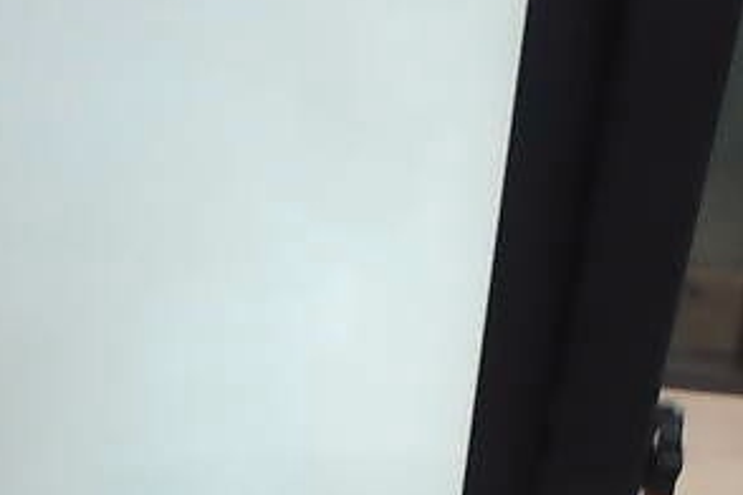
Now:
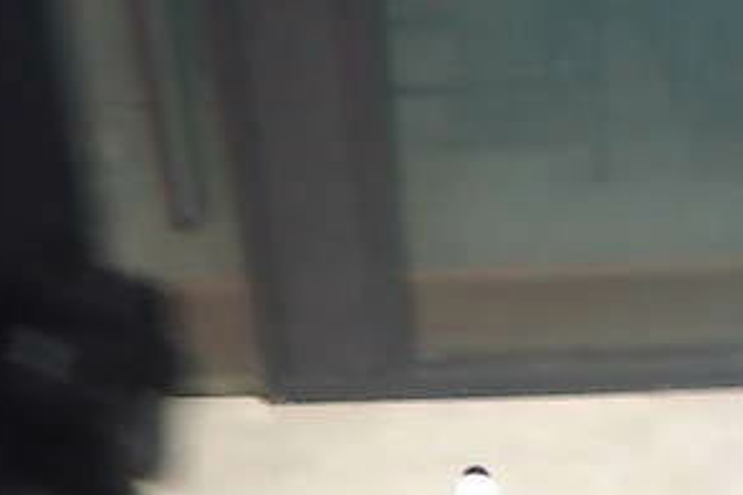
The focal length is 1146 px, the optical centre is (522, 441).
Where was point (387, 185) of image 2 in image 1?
hidden
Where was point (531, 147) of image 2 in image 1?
hidden
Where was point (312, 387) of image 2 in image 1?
hidden
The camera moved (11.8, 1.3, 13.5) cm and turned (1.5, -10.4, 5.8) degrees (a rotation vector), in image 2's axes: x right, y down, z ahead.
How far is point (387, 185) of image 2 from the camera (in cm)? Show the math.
In image 1: hidden, so can't triangulate
Estimated depth ≈ 204.6 cm
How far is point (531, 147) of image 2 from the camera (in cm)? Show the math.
In image 1: hidden, so can't triangulate
Estimated depth ≈ 208.1 cm
